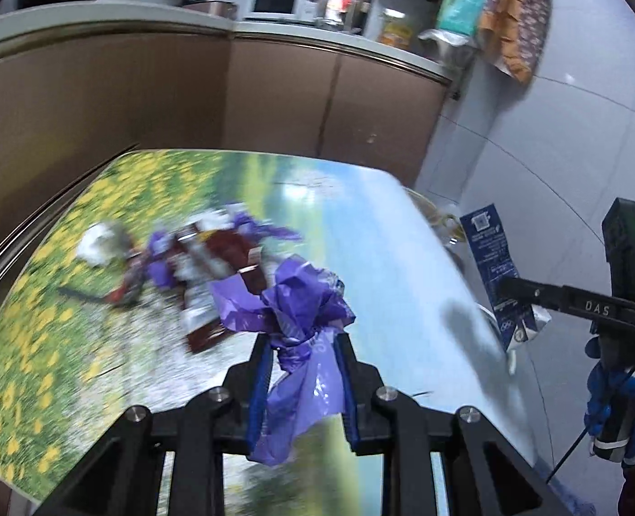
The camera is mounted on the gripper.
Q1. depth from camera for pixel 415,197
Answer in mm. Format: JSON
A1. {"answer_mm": 1021}

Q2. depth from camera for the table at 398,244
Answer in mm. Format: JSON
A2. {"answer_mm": 381}

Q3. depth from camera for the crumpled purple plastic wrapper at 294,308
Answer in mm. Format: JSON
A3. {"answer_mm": 108}

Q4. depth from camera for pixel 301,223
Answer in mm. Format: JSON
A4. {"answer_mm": 371}

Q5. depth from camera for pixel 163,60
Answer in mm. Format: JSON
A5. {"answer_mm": 530}

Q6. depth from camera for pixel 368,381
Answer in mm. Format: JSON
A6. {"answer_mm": 84}

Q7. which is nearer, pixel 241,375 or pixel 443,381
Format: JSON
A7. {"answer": "pixel 241,375"}

